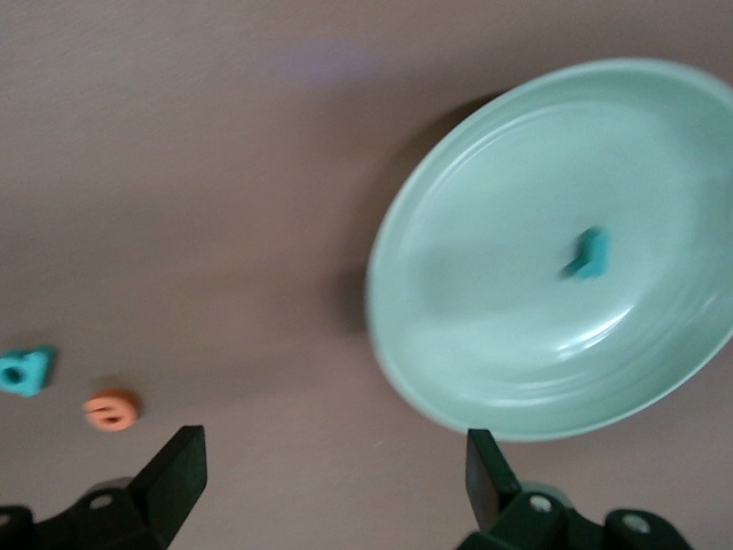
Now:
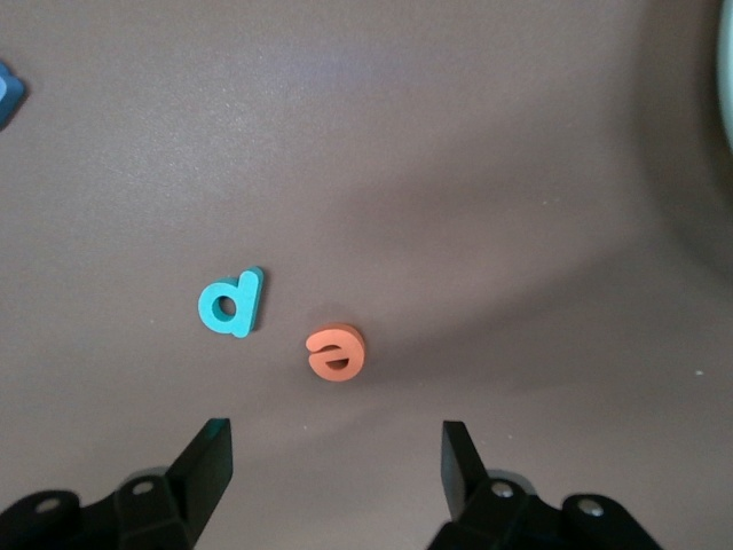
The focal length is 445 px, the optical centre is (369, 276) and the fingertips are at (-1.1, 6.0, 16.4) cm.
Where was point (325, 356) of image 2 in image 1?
[102, 414]
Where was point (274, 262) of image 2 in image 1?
[61, 345]
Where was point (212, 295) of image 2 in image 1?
[1, 366]
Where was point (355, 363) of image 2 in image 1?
[126, 421]
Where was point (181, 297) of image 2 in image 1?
out of view
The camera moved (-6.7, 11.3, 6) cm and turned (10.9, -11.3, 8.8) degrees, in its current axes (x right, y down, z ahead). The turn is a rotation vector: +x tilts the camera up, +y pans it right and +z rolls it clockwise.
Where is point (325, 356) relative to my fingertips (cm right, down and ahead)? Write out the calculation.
Match in image 1: (102, 414)
Lens distortion: small
With the camera's turn undone = (102, 414) rotated by (-10.9, 11.3, -8.8) degrees = (222, 530)
Parallax in y = 530 - 356 = 174 px
Pixels from centre = 530 - 276 = 254 px
Depth = (focal length · move down - pixels from centre · move ahead) / parallax = (445 · 11.3 - 254 · 6) / 174 = (5028.5 - 1524) / 174 = 3504.5 / 174 = 20.1 cm
Right of the camera = (x - centre x) · depth / focal length = (325 - 369) · 20.1 / 445 = -2.0 cm
Down from the camera = (y - centre y) · depth / focal length = (356 - 276) · 20.1 / 445 = 3.6 cm
From the fingertips = (right, down, depth) - fingertips = (-2.0, 3.6, 20.1) - (-1.1, 6.0, 16.4) = (-0.9, -2.4, 3.7) cm
Would closing now pinch that exact spot? no
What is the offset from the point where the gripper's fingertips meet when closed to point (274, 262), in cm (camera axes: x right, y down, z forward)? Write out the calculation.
Match in image 1: (61, 345)
Lens distortion: small
With the camera's turn undone = (61, 345) rotated by (-10.9, 11.3, -8.8) degrees = (183, 461)
Parallax in y = 461 - 262 = 199 px
Pixels from centre = 461 - 276 = 185 px
Depth = (focal length · move down - pixels from centre · move ahead) / parallax = (445 · 11.3 - 185 · 6) / 199 = (5028.5 - 1110) / 199 = 3918.5 / 199 = 19.7 cm
Right of the camera = (x - centre x) · depth / focal length = (274 - 369) · 19.7 / 445 = -4.2 cm
Down from the camera = (y - centre y) · depth / focal length = (262 - 276) · 19.7 / 445 = -0.6 cm
From the fingertips = (right, down, depth) - fingertips = (-4.2, -0.6, 19.7) - (-1.1, 6.0, 16.4) = (-3.1, -6.6, 3.3) cm
Would closing now pinch that exact spot? no
